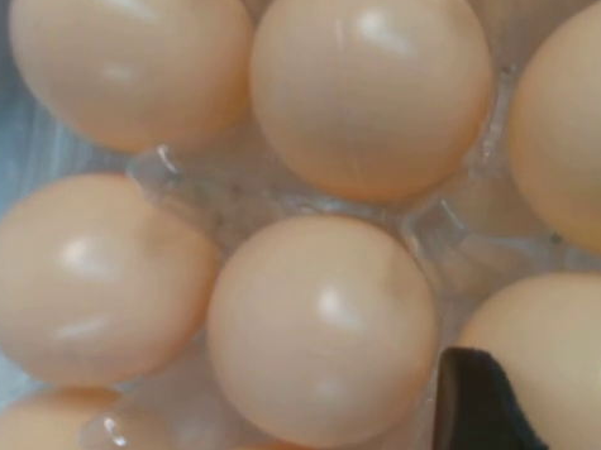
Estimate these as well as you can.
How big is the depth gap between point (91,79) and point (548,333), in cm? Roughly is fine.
2 centimetres
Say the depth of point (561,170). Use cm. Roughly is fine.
12 centimetres
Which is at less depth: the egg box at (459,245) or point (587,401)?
point (587,401)
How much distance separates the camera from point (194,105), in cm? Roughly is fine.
15 centimetres
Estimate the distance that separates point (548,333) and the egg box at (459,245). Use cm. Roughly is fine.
3 centimetres
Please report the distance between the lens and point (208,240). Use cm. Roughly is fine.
16 centimetres
